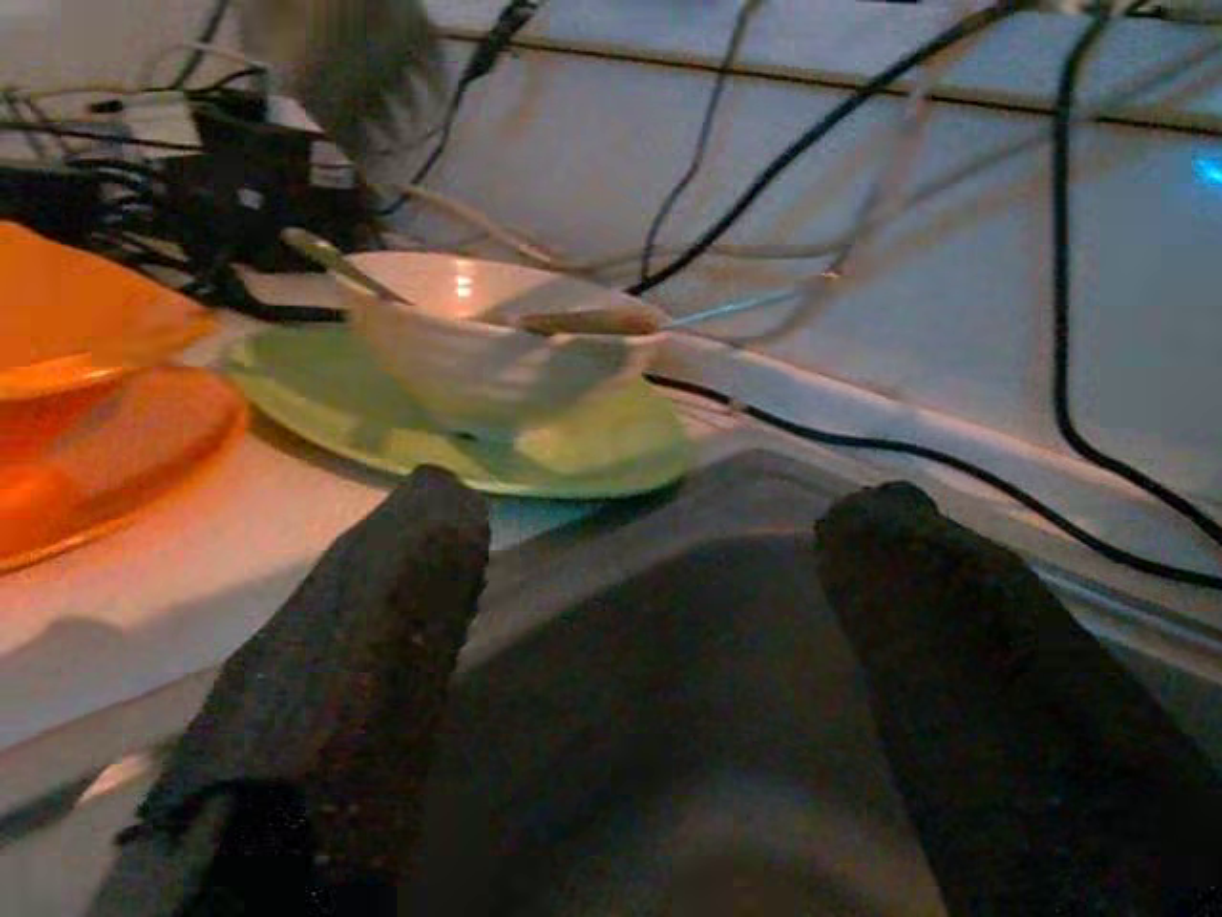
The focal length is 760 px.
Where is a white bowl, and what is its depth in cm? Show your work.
Pixel: (489, 381)
Edge pixels: (352, 320), (628, 379)
Apparent span = sqrt((628 - 352)^2 + (379 - 320)^2) = 282 px
True span: about 11.7 cm
Depth = focal length * true span / apparent span = 760 * 11.7 / 282 = 31.5 cm
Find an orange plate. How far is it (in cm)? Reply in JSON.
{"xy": [90, 457], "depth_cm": 25.7}
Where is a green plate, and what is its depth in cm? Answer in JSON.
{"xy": [617, 444], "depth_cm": 35.5}
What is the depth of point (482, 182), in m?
0.56
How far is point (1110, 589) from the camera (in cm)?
32.8
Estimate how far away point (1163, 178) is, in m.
0.33
